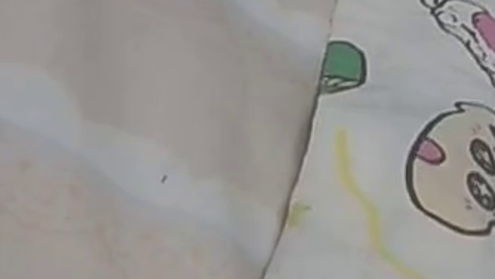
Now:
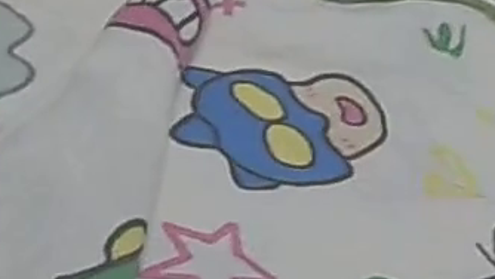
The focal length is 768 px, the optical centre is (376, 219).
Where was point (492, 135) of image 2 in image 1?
out of view
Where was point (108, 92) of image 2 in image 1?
out of view
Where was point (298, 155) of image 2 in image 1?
out of view
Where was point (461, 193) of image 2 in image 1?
out of view
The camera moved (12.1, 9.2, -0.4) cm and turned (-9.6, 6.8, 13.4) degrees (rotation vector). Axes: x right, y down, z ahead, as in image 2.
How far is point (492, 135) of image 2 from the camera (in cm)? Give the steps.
Match in image 1: out of view, so can't triangulate
Estimated depth ≈ 22.1 cm
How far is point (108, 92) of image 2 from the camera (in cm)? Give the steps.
Match in image 1: out of view, so can't triangulate
Estimated depth ≈ 16.4 cm
